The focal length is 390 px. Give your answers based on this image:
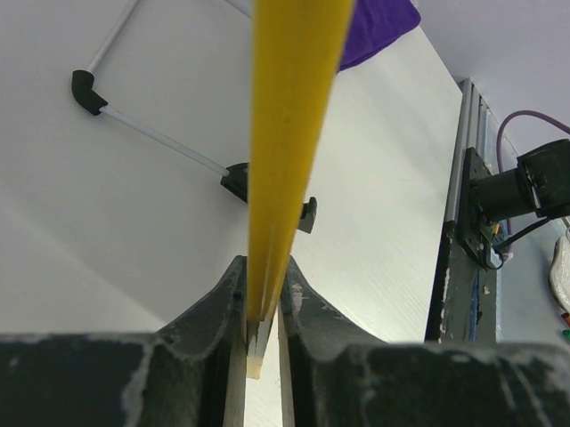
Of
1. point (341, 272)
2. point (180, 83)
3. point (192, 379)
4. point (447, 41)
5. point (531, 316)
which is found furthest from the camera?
point (447, 41)

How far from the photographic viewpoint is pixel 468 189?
1.736 ft

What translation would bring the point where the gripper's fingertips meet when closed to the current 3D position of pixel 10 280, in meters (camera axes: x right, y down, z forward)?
(-0.112, 0.010, 0.013)

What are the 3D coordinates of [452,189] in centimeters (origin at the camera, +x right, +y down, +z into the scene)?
(22.3, -3.3, 52.1)

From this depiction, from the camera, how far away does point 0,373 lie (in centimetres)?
3.2

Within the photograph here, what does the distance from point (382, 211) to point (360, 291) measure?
98mm

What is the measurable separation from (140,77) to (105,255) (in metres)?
0.12

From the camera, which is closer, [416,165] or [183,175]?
[183,175]

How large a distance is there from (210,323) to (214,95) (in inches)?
8.94

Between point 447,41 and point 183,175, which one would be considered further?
point 447,41

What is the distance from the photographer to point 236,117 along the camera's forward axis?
28.8 centimetres

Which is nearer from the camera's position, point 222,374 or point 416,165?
point 222,374

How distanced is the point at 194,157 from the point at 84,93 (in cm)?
7.4

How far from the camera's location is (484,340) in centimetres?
45.0

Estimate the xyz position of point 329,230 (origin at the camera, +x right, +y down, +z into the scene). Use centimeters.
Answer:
(3.7, 1.4, 32.4)

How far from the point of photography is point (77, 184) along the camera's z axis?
0.19 meters

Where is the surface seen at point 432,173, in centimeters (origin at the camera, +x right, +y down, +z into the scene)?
(18.8, -5.2, 50.0)

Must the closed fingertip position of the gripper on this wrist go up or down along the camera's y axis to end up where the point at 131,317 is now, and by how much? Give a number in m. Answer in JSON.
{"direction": "down", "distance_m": 0.034}

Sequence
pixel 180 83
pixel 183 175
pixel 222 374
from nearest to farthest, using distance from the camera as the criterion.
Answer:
pixel 222 374 < pixel 183 175 < pixel 180 83

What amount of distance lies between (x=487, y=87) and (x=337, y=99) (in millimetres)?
497

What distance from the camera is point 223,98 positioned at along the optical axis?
0.28m

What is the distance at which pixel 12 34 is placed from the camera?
0.634 feet

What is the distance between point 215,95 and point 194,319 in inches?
8.90

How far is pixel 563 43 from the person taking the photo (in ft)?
2.14

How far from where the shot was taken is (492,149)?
69.7 centimetres

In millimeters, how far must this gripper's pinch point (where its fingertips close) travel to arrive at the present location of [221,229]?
105

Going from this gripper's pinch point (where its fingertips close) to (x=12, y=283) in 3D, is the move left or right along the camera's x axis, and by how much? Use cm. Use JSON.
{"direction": "left", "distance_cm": 11.1}
